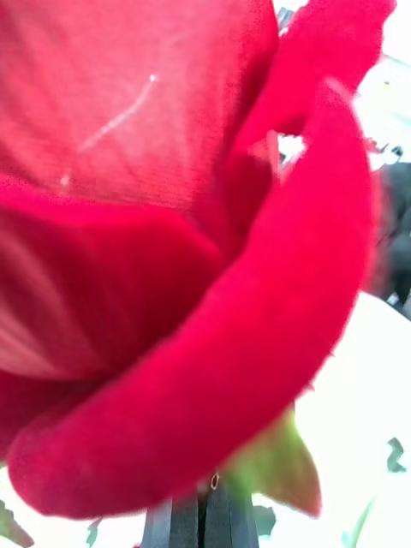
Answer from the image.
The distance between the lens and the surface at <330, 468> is 50.7 cm.
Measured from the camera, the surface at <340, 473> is 50.7 cm away.
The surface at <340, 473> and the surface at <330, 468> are 1.8 cm apart.
